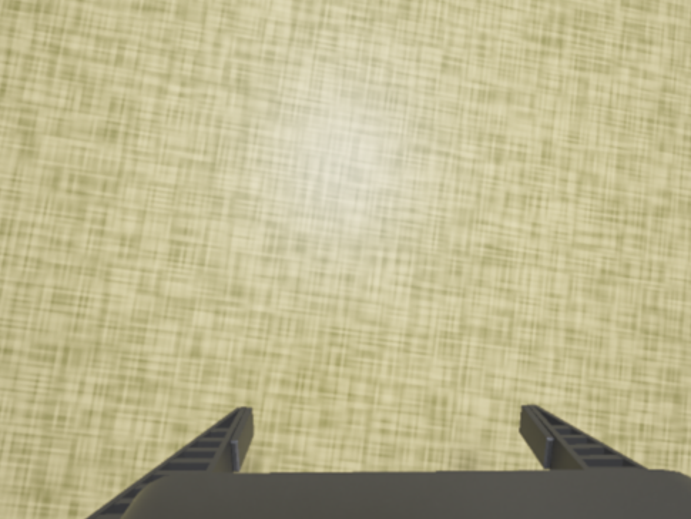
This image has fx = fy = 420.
The surface at <505, 351> from the surface at <57, 461>, distance, in centimeters? Roughly is fine.
Answer: ~19 cm
Estimate the true distance between the surface at <63, 509> and the surface at <386, 156>. Use centimeters. Roughly is fine.
Answer: It's about 20 cm.
Say how far the surface at <81, 124> is from the surface at <328, 211>. Use centimeters. Roughly is fine.
Answer: Close to 11 cm.
